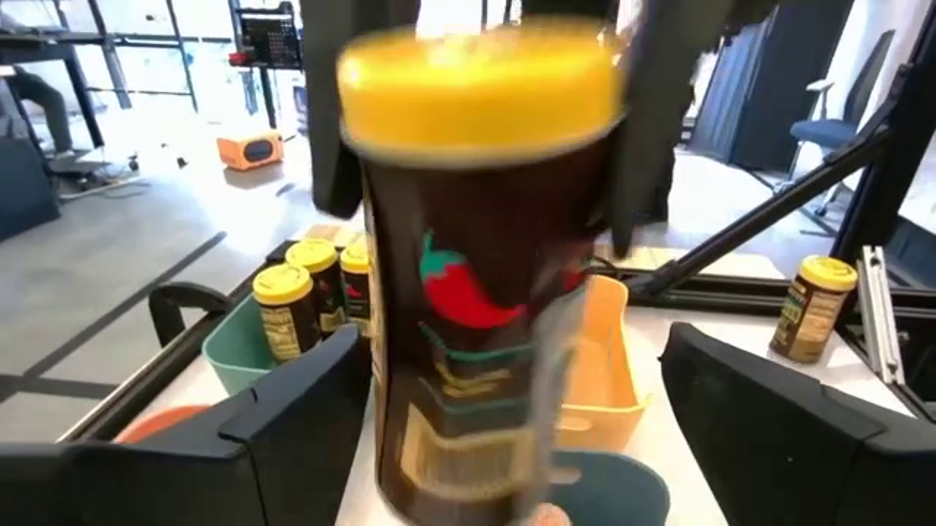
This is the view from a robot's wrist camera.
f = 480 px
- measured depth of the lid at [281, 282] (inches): 17
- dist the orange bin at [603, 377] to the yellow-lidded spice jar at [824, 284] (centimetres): 24
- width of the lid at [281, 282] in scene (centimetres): 5
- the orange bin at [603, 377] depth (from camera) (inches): 19
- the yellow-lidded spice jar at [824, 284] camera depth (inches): 18
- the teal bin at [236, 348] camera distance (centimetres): 42
